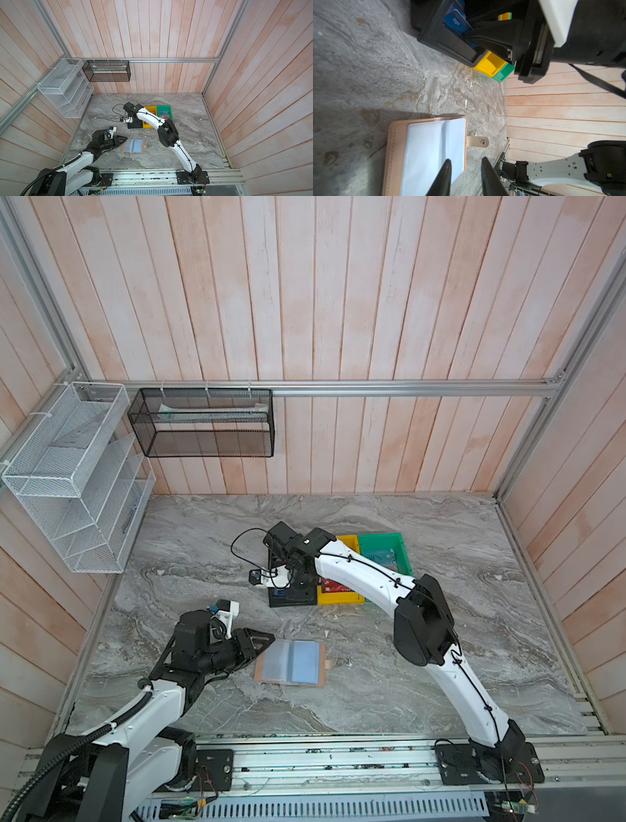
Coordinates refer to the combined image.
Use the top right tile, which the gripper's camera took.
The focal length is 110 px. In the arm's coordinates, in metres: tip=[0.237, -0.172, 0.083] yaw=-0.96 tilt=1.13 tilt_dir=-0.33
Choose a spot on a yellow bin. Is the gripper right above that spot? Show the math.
Yellow bin: at (489, 66)
Where the gripper would land: (420, 153)
Offset right in the picture ≈ 0.156 m
Offset up in the picture ≈ 0.141 m
Picture right, in the arm's axes = (cos(yaw), sin(yaw)) = (cos(-0.96), sin(-0.96)) = (0.574, -0.819)
Picture up, in the arm's axes = (-sin(yaw), cos(yaw)) = (0.819, 0.574)
Move = offset right * picture right + offset up * picture up = 0.156 * (0.574, -0.819) + 0.141 * (0.819, 0.574) = (0.205, -0.047) m
Goal = tip + move = (0.237, -0.172) + (0.205, -0.047) = (0.442, -0.219) m
Distance to move = sqrt(0.205^2 + (-0.047)^2) = 0.210 m
Lined up (within 0.02 m)? 0.210 >= 0.02, so no
